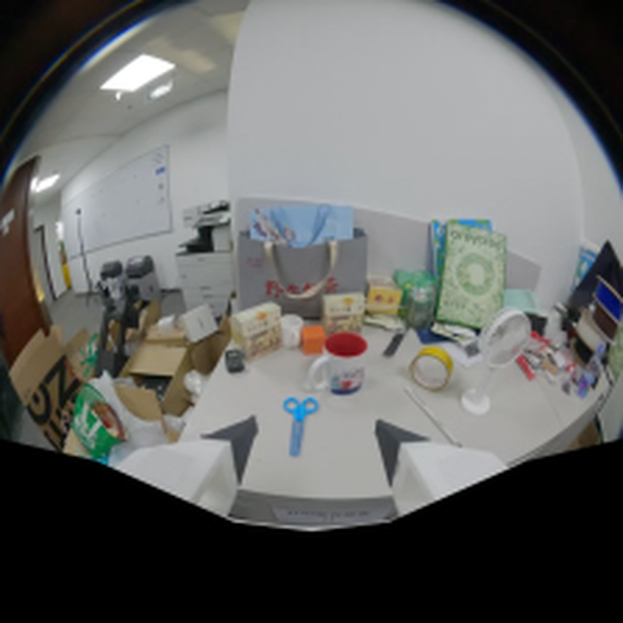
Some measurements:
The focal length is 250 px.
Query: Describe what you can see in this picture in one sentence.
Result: Your gripper is facing a cluttered office table holding a mug, scissors, tape, a small fan, boxes and a grey bag, with cardboard boxes on the floor to the left and a whiteboard in the background.
Query: I need to know: is the white table at (432, 410) over 20 inches from the camera? Answer yes or no.
Result: No
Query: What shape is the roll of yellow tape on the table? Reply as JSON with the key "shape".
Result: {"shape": "ring"}
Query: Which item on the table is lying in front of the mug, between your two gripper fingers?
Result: A pair of blue scissors is lying in front of the mug, between your gripper fingers.
